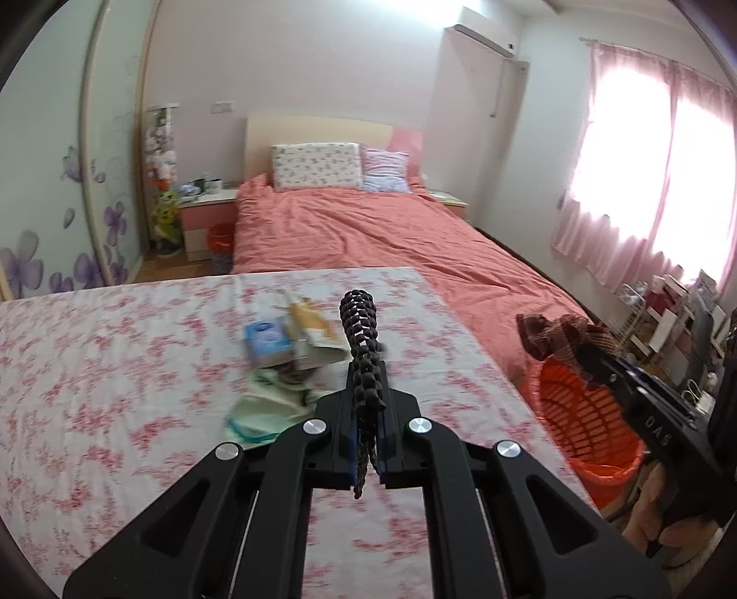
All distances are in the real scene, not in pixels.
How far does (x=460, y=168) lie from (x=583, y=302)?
182.4 cm

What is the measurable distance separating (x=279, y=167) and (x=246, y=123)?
1.649ft

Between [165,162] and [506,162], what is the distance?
324.1 centimetres

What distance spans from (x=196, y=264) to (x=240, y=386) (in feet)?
6.20

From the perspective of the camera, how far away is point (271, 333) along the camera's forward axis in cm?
31.9

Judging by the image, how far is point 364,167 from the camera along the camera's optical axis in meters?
2.05

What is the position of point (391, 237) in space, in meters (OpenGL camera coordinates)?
(0.125, 0.320, -1.395)

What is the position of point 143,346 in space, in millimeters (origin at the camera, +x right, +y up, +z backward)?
(-291, -59, -282)

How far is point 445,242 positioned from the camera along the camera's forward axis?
4.790 ft

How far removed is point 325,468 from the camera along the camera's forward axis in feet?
0.22

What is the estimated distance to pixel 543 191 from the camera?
2.29 meters

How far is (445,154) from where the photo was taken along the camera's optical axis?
8.138 feet

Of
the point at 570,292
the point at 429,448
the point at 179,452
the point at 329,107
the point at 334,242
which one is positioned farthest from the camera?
the point at 570,292

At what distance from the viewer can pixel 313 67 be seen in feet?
5.29

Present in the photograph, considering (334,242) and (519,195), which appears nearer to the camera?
(334,242)

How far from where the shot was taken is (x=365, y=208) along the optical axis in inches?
68.27

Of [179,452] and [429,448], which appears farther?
[179,452]
